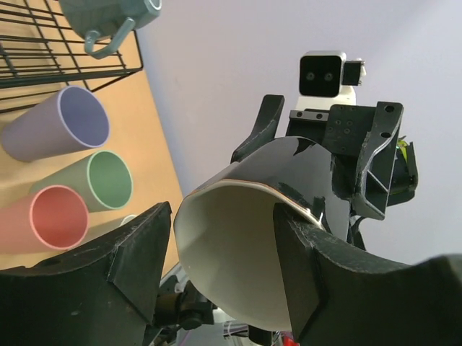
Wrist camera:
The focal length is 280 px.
(1) which direction should the gripper slide sideways so it gets farther from the green cup at (x=99, y=176)?
a. left b. right
Solution: b
(2) Considering only horizontal position, should the pink cup at (x=48, y=219) be moved right or left to be centred in the frame?
a. left b. right
Solution: b
